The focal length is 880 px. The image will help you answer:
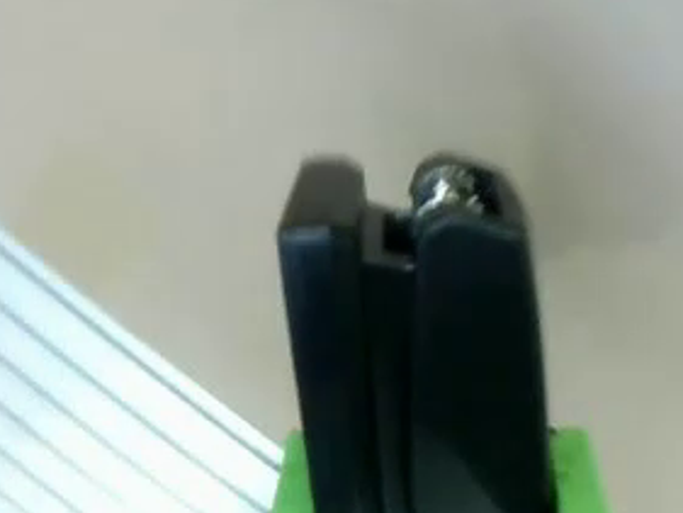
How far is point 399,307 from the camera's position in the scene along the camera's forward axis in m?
0.114

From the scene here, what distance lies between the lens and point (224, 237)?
274 mm

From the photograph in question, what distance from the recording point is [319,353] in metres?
0.114

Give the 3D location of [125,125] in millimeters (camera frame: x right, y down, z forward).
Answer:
(-68, -41, 267)

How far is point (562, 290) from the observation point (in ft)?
0.850

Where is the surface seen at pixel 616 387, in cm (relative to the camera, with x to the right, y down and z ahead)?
(8.7, 4.2, 26.7)

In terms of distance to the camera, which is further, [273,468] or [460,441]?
[273,468]

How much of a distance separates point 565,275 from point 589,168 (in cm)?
3.4

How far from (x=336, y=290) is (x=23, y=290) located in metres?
0.396

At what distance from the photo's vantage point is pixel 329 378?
11.5cm

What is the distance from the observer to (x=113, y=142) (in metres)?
0.270

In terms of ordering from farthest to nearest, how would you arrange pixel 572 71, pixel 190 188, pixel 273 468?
pixel 273 468
pixel 190 188
pixel 572 71

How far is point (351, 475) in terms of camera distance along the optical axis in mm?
120

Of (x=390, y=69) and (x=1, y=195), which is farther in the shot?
(x=1, y=195)

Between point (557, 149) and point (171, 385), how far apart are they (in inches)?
11.48

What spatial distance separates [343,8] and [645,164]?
0.097 m

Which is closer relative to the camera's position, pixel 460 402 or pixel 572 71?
pixel 460 402

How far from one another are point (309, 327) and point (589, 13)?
15.8 centimetres

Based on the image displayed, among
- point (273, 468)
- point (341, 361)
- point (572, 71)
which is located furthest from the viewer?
point (273, 468)

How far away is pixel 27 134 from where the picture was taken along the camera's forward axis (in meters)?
0.275

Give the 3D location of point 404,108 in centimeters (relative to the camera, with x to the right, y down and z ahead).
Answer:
(1.8, -4.3, 25.0)

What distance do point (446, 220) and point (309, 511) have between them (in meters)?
0.048

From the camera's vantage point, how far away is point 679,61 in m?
0.230
